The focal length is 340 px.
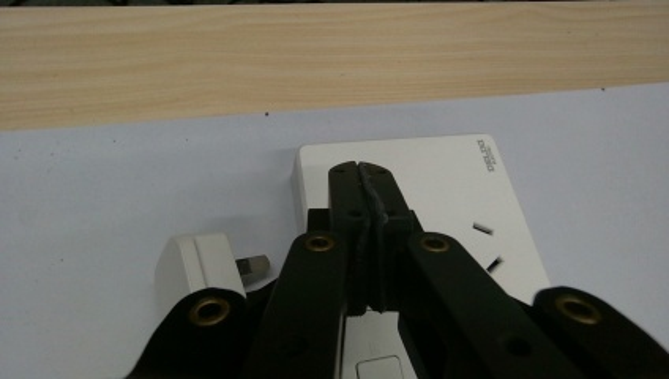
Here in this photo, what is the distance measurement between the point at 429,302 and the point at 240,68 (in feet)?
0.589

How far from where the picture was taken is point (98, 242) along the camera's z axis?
13.0 cm

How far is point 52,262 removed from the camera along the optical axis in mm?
125

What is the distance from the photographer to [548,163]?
0.177 metres

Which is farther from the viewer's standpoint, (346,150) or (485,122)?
(485,122)

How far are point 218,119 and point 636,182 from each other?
21.7 centimetres

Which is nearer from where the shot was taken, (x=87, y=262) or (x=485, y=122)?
(x=87, y=262)

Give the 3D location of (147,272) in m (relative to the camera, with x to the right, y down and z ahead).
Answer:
(-0.070, 0.031, 0.128)

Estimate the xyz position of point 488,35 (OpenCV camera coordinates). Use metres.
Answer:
(0.110, -0.110, 0.244)

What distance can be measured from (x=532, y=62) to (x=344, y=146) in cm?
18.5

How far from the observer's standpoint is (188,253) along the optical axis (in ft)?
0.322

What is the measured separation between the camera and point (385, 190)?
3.53 inches

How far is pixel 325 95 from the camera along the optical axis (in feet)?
0.658

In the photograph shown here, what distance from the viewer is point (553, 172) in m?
0.175

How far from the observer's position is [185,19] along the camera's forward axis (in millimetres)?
208

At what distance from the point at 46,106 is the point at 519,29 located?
30.4 cm

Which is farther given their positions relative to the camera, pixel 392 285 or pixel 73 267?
pixel 73 267
